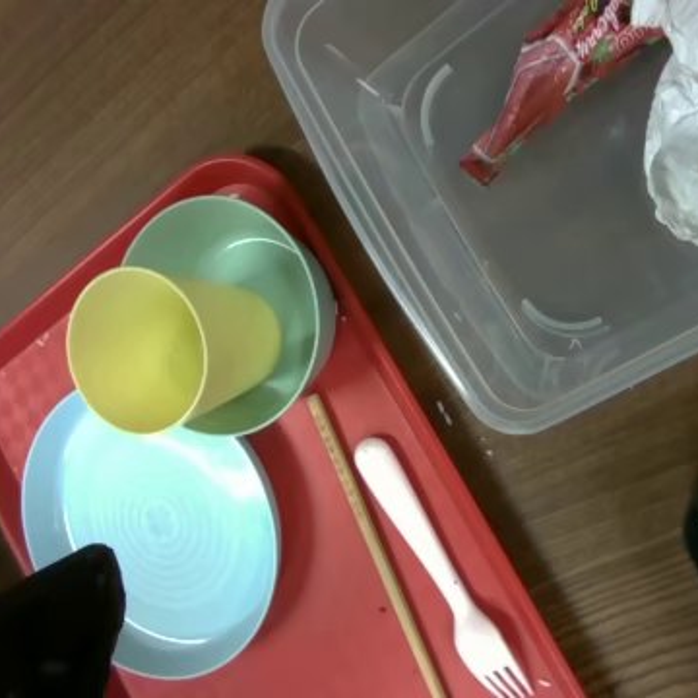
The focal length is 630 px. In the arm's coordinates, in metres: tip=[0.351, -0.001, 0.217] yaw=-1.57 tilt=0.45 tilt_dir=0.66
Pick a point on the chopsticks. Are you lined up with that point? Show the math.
Chopsticks: at (371, 534)
Going straight down, the gripper lands at: (526, 423)
Offset right in the picture ≈ -0.095 m
Offset up in the picture ≈ -0.086 m
Picture right, in the arm's axes = (cos(yaw), sin(yaw)) = (cos(-1.57), sin(-1.57)) = (0.001, -1.000)
Picture up, in the arm's axes = (-sin(yaw), cos(yaw)) = (1.000, 0.001)
Move = offset right × picture right + offset up × picture up = -0.095 × (0.001, -1.000) + (-0.086) × (1.000, 0.001) = (-0.086, 0.095) m
Goal = tip + move = (0.351, -0.001) + (-0.086, 0.095) = (0.265, 0.094) m
Distance to move = √((-0.086)² + 0.095²) = 0.128 m
Lined up (within 0.02 m)? 0.128 ≥ 0.02, so no
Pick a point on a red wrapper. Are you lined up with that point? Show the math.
Red wrapper: at (555, 70)
Going straight down, the gripper lands at: (526, 423)
Offset right in the picture ≈ -0.001 m
Offset up in the picture ≈ 0.144 m
Picture right, in the arm's axes = (cos(yaw), sin(yaw)) = (cos(-1.57), sin(-1.57)) = (0.001, -1.000)
Picture up, in the arm's axes = (-sin(yaw), cos(yaw)) = (1.000, 0.001)
Move = offset right × picture right + offset up × picture up = -0.001 × (0.001, -1.000) + 0.144 × (1.000, 0.001) = (0.144, 0.001) m
Goal = tip + move = (0.351, -0.001) + (0.144, 0.001) = (0.495, 0.000) m
Distance to move = √(0.144² + 0.001²) = 0.144 m
Lined up (within 0.02 m)? 0.144 ≥ 0.02, so no
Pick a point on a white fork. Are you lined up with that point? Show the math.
White fork: at (429, 563)
Going straight down, the gripper lands at: (526, 423)
Offset right in the picture ≈ -0.061 m
Offset up in the picture ≈ -0.097 m
Picture right, in the arm's axes = (cos(yaw), sin(yaw)) = (cos(-1.57), sin(-1.57)) = (0.001, -1.000)
Picture up, in the arm's axes = (-sin(yaw), cos(yaw)) = (1.000, 0.001)
Move = offset right × picture right + offset up × picture up = -0.061 × (0.001, -1.000) + (-0.097) × (1.000, 0.001) = (-0.097, 0.061) m
Goal = tip + move = (0.351, -0.001) + (-0.097, 0.061) = (0.254, 0.060) m
Distance to move = √((-0.097)² + 0.061²) = 0.115 m
Lined up (within 0.02 m)? 0.115 ≥ 0.02, so no
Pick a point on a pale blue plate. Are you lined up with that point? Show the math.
Pale blue plate: at (158, 524)
Going straight down, the gripper lands at: (526, 423)
Offset right in the picture ≈ -0.239 m
Offset up in the picture ≈ -0.100 m
Picture right, in the arm's axes = (cos(yaw), sin(yaw)) = (cos(-1.57), sin(-1.57)) = (0.001, -1.000)
Picture up, in the arm's axes = (-sin(yaw), cos(yaw)) = (1.000, 0.001)
Move = offset right × picture right + offset up × picture up = -0.239 × (0.001, -1.000) + (-0.100) × (1.000, 0.001) = (-0.100, 0.239) m
Goal = tip + move = (0.351, -0.001) + (-0.100, 0.239) = (0.251, 0.238) m
Distance to move = √((-0.100)² + 0.239²) = 0.259 m
Lined up (within 0.02 m)? 0.259 ≥ 0.02, so no
